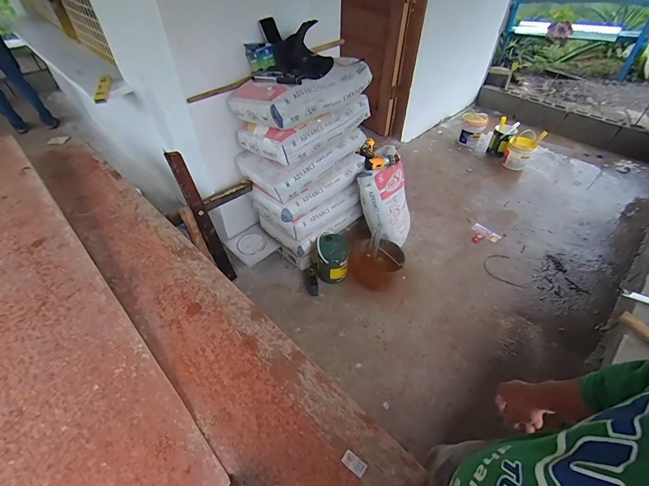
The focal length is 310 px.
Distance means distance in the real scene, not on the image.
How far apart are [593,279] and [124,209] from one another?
92.81 inches

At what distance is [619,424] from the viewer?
22.9 cm

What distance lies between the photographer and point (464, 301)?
1618mm

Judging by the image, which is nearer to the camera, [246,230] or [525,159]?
[246,230]

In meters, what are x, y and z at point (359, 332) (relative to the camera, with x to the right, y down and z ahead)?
(0.168, 0.431, 1.516)

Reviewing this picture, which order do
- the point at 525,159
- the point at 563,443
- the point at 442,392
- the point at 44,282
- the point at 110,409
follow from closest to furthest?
the point at 563,443 → the point at 110,409 → the point at 44,282 → the point at 442,392 → the point at 525,159

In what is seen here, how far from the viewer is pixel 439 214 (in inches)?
83.53

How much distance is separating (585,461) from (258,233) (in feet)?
5.651

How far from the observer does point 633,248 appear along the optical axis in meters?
1.804

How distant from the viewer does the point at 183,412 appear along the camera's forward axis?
773 millimetres

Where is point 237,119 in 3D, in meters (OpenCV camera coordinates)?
(-0.391, -0.554, 1.417)

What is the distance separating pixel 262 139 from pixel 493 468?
4.165 ft

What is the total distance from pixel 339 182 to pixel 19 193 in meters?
1.422

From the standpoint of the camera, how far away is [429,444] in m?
1.143

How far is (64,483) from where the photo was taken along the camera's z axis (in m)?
0.675

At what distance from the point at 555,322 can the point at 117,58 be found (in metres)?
2.500

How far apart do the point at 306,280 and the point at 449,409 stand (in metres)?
0.870

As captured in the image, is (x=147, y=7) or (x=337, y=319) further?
(x=337, y=319)

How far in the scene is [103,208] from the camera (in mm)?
1428

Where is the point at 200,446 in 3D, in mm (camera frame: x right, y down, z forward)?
(-285, 466, 722)

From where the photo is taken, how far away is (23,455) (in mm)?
711

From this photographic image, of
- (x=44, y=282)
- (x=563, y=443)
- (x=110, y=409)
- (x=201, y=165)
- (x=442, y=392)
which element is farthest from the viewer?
(x=201, y=165)

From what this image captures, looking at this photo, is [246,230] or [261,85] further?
[246,230]
